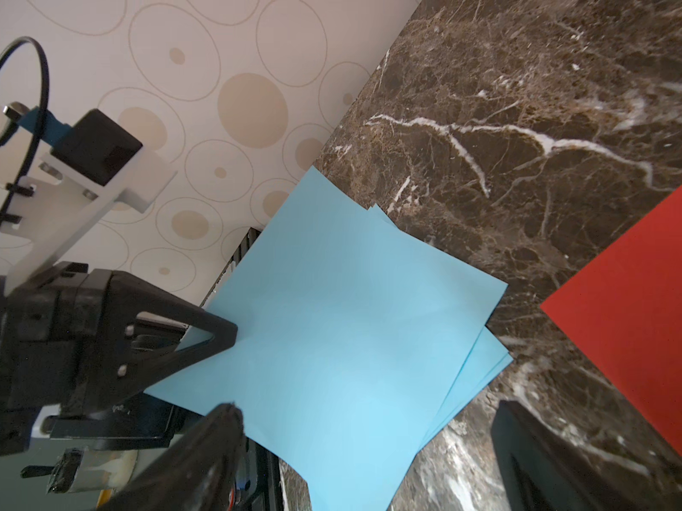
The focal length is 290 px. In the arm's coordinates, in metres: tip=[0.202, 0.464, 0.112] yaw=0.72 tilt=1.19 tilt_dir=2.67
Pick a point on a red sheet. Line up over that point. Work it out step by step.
Red sheet: at (668, 309)
Where the gripper would land: (491, 432)
Error right in the image ≈ 0.089 m
Error up in the image ≈ 0.041 m
Image right, in the arm's axes = (cos(yaw), sin(yaw)) = (cos(0.72), sin(0.72)) = (0.752, 0.659)
Image up, in the arm's axes = (-sin(yaw), cos(yaw)) = (-0.659, 0.752)
Move = error right · image right + error up · image up = 0.089 · (0.752, 0.659) + 0.041 · (-0.659, 0.752) = (0.040, 0.089) m
Goal = tip + move = (0.202, 0.464) + (0.040, 0.089) = (0.242, 0.553) m
Length of the move = √(0.040² + 0.089²) = 0.098 m
Lined up before moving (within 0.02 m)? 0.098 ≥ 0.02, so no
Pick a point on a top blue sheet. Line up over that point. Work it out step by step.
Top blue sheet: at (359, 313)
Where the gripper would land: (491, 432)
Error right in the image ≈ -0.085 m
Error up in the image ≈ 0.082 m
Image right, in the arm's axes = (cos(yaw), sin(yaw)) = (cos(0.72), sin(0.72)) = (0.752, 0.659)
Image up, in the arm's axes = (-sin(yaw), cos(yaw)) = (-0.659, 0.752)
Move = error right · image right + error up · image up = -0.085 · (0.752, 0.659) + 0.082 · (-0.659, 0.752) = (-0.118, 0.006) m
Goal = tip + move = (0.202, 0.464) + (-0.118, 0.006) = (0.084, 0.470) m
Length of the move = √((-0.118)² + 0.006²) = 0.118 m
Lined up before moving (within 0.02 m)? 0.118 ≥ 0.02, so no
